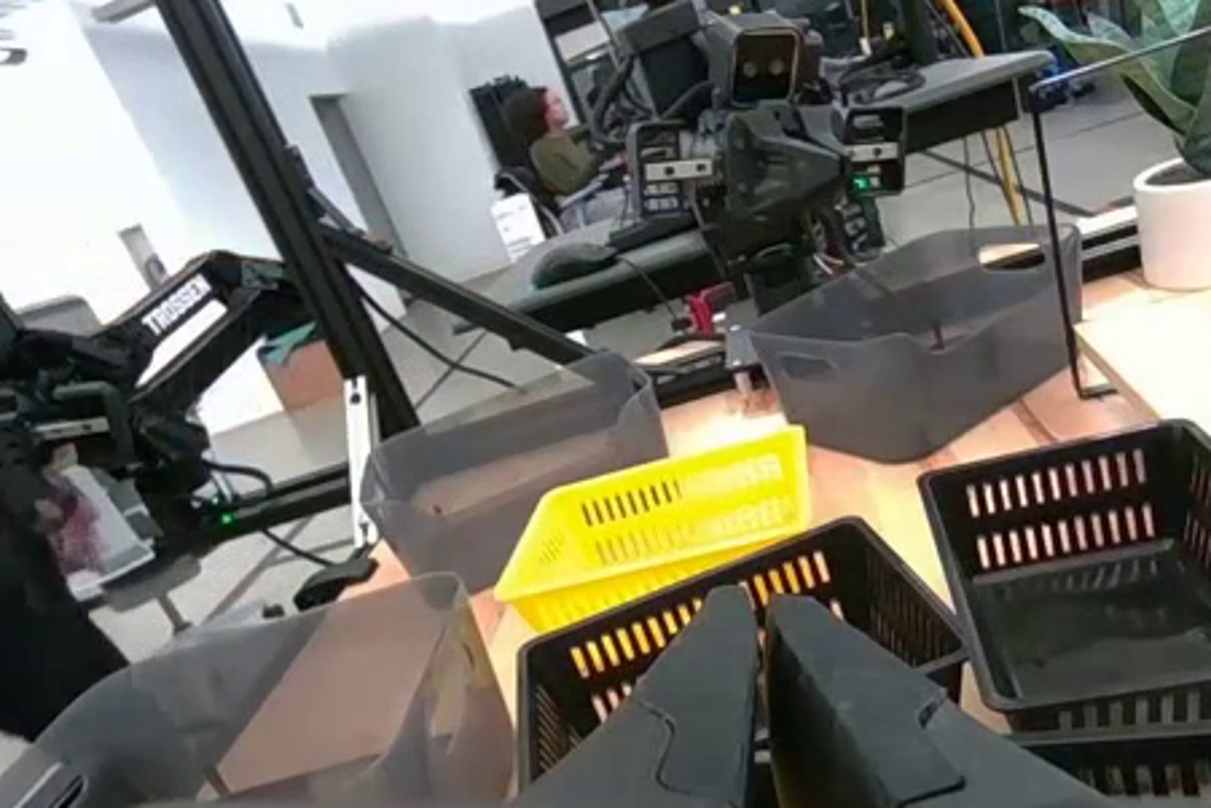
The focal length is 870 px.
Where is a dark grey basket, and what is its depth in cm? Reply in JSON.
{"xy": [900, 352], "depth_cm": 50.5}
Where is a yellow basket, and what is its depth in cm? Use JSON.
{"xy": [651, 522], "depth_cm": 50.2}
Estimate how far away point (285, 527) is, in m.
0.82
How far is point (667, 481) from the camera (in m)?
0.49
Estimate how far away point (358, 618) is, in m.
0.41
